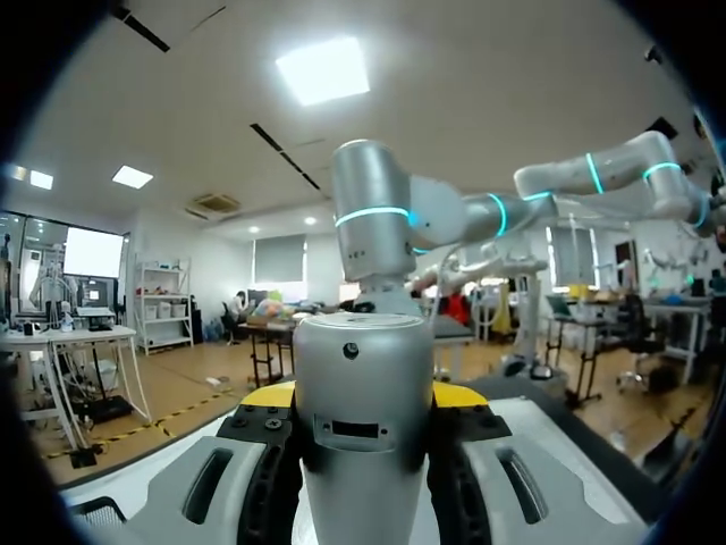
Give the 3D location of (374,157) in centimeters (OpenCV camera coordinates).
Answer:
(0.8, -16.1, 28.5)

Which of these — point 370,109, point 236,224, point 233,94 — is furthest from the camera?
point 236,224

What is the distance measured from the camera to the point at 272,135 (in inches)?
80.71

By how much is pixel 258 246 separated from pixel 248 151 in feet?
10.70

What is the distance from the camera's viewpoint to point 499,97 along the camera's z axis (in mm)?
1422

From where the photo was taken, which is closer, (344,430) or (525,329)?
(344,430)

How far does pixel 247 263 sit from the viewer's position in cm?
556.2

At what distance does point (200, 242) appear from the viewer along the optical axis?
4.31m

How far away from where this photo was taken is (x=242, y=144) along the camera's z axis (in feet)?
6.86

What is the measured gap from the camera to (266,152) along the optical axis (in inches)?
92.45

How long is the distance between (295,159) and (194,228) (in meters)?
3.30

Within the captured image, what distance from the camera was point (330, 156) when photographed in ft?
8.53

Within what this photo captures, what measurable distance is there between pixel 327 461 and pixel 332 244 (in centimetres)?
514.8

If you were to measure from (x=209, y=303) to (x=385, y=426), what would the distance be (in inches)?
222.50

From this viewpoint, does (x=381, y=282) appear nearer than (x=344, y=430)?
No

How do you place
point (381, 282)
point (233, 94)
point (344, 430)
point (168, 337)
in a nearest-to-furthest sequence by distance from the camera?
1. point (344, 430)
2. point (381, 282)
3. point (233, 94)
4. point (168, 337)

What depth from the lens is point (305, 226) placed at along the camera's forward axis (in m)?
4.91

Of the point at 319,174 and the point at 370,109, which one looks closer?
the point at 370,109

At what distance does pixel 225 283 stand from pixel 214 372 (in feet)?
10.02

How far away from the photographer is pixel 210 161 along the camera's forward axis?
2244mm

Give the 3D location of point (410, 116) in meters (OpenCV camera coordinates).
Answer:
(0.398, -1.575, 1.895)

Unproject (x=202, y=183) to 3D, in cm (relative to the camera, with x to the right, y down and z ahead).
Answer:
(-242.6, -142.1, 268.9)

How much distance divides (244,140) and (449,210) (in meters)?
2.63
